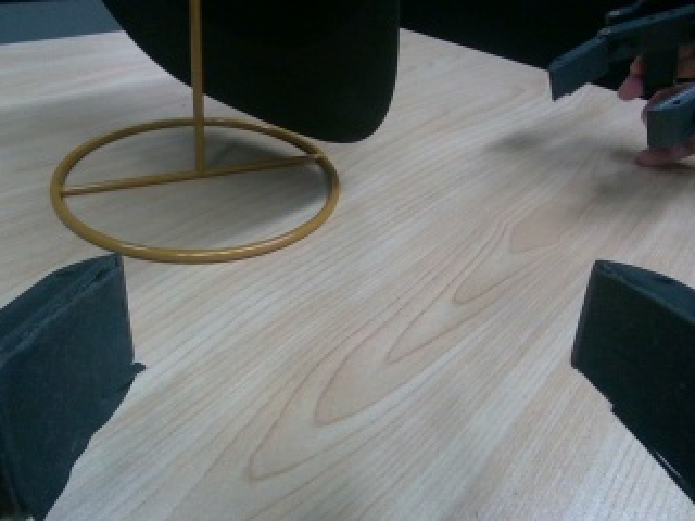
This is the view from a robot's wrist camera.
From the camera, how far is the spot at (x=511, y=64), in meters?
0.567 m
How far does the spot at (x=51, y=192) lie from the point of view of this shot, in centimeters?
23.3 cm
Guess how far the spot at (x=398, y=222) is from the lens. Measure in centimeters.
26.2 cm
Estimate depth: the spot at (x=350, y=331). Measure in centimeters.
19.2 cm
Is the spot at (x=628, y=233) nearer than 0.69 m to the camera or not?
yes
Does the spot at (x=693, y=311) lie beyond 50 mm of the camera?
yes
